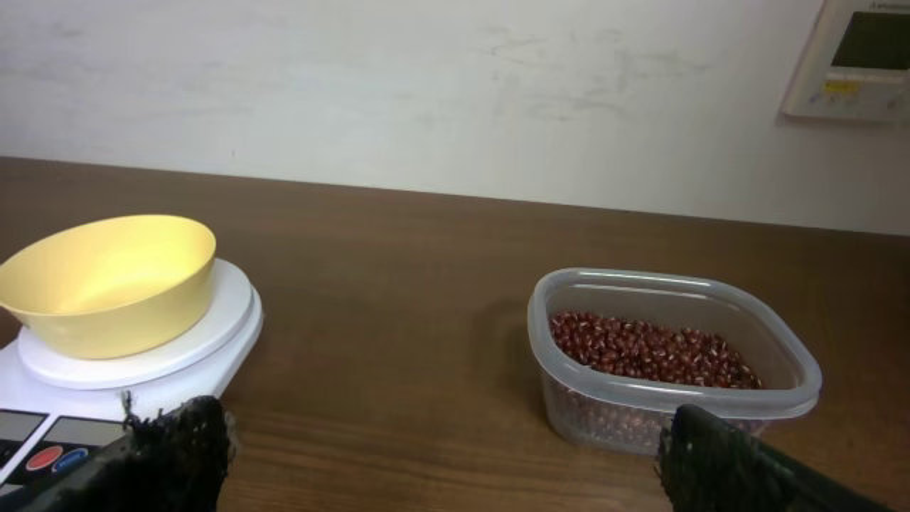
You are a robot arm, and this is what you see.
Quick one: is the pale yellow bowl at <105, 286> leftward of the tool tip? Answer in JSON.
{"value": true}
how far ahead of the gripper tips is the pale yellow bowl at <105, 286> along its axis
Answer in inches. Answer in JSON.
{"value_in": 8.6}
